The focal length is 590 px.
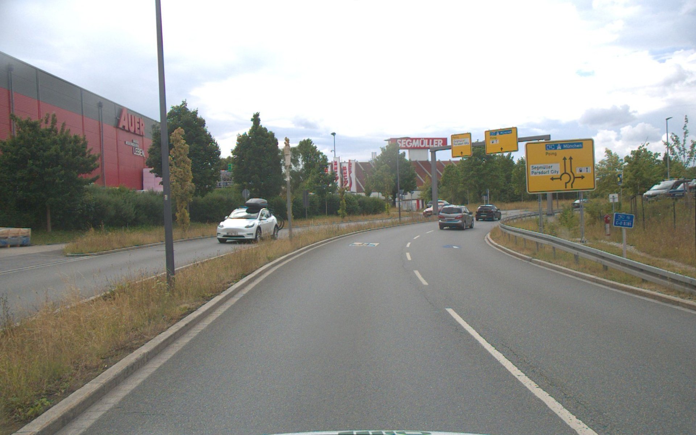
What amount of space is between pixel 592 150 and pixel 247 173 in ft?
125

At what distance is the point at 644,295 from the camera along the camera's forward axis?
35.9ft

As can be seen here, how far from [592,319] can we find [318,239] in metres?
18.1

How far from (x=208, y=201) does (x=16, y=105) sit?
15469 mm

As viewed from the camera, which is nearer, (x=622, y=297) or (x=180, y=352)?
(x=180, y=352)

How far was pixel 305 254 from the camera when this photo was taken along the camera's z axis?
19515 mm

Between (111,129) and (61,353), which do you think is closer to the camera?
(61,353)

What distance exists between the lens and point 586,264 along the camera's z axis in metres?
15.3

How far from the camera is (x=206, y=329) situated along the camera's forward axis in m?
7.51

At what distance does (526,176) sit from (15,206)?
2653cm

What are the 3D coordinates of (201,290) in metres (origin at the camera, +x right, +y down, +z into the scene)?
(-2.74, 1.31, 10.49)

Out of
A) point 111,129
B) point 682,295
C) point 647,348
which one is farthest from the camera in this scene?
point 111,129

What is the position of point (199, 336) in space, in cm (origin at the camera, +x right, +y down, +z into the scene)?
(-183, 139, 695)

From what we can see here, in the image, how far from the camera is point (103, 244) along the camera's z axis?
21611 mm

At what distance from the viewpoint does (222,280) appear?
42.6ft

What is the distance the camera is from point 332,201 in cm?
6951

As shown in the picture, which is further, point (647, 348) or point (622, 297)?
point (622, 297)

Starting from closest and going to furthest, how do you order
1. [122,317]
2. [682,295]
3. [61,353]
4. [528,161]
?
[61,353] → [122,317] → [682,295] → [528,161]

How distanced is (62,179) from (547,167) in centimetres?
2447

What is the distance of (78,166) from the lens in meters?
32.3

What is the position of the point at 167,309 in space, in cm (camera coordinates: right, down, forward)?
(-278, 136, 873)

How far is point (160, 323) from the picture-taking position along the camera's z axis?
753 cm

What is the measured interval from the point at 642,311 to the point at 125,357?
7651 millimetres
